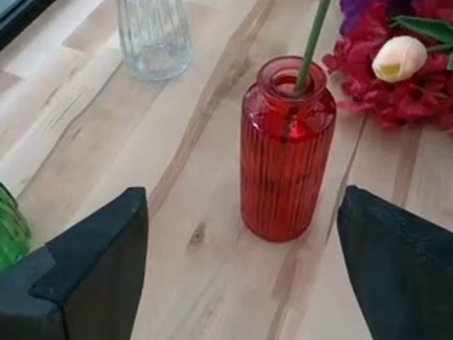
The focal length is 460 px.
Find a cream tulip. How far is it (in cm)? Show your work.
Location: (400, 59)
Edges: (379, 79), (417, 40)
Span in pixels = sqrt((417 - 379)^2 + (79 - 40)^2) = 54 px
Actual span ≈ 3.9 cm
Depth = focal length * actual span / span in pixels = 460 * 3.9 / 54 = 33.2 cm
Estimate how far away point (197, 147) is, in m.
0.377
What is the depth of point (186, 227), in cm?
33.1
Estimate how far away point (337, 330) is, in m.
0.279
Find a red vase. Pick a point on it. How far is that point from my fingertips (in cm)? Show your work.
Where the fingertips would meet: pixel (245, 206), depth ≈ 11.0 cm
Red vase: pixel (289, 119), depth ≈ 23.7 cm
Forward = object depth - fingertip depth = 23.7 - 11.0 = 12.7 cm
Right of the fingertips ≈ 3.4 cm
Down from the fingertips ≈ -2.2 cm
Straight-line distance = sqrt(forward^2 + right^2 + down^2) = sqrt(12.7^2 + 3.4^2 + (-2.2)^2) = 13.3 cm
